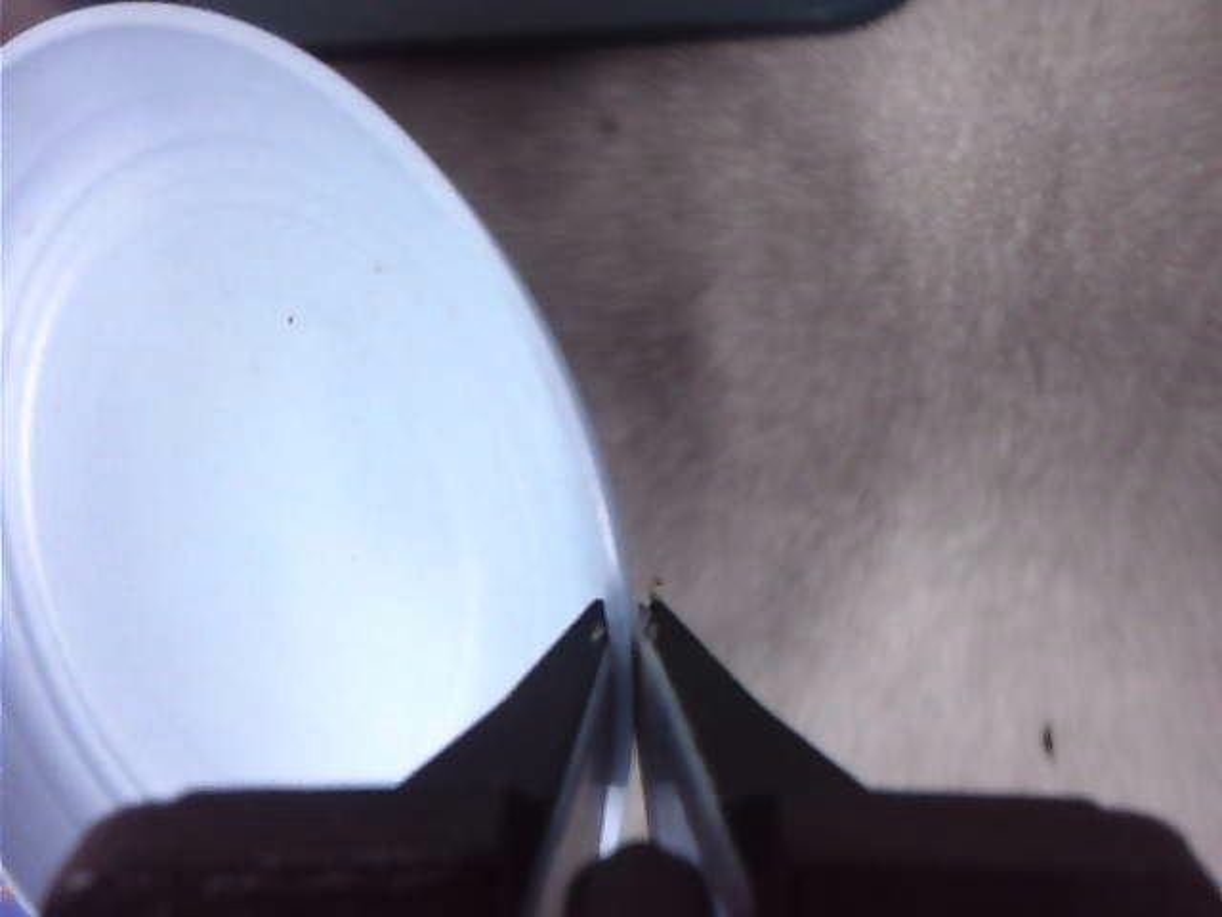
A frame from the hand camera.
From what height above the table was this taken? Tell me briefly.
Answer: The camera is at 190 mm.
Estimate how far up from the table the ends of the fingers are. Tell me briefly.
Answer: The drop is 80 mm.
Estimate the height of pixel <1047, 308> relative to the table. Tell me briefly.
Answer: Its height is 0 mm.
